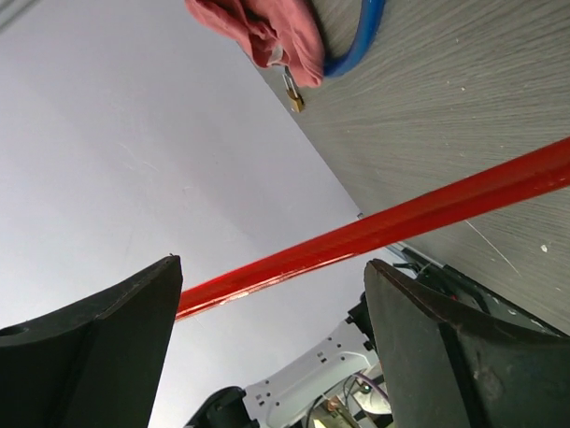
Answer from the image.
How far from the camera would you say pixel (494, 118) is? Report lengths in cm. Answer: 20.5
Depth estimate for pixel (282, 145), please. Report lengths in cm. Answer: 77.6
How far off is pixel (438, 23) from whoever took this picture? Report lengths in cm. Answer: 19.2
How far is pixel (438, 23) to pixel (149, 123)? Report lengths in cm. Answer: 64.2
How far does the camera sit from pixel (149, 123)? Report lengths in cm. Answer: 72.5
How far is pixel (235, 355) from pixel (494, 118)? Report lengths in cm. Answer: 79.8
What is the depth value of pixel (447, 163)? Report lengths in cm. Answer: 29.1
